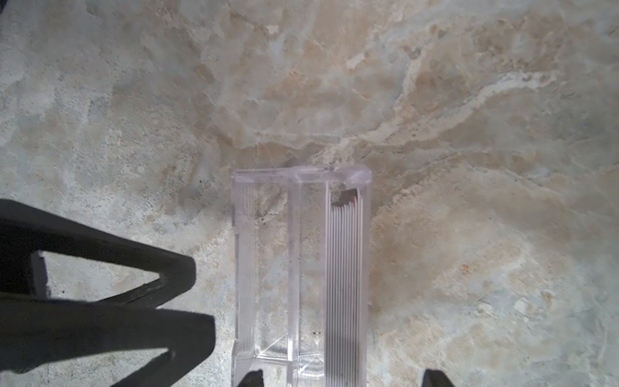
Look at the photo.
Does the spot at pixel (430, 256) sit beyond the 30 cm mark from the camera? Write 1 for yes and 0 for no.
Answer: 0
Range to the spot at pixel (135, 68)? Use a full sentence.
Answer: The distance from the camera to the spot at pixel (135, 68) comes out to 23.3 cm.
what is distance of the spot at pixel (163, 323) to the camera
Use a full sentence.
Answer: In this image, the depth of the spot at pixel (163, 323) is roughly 10.9 cm.
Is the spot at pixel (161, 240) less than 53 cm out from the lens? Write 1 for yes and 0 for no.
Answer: 1
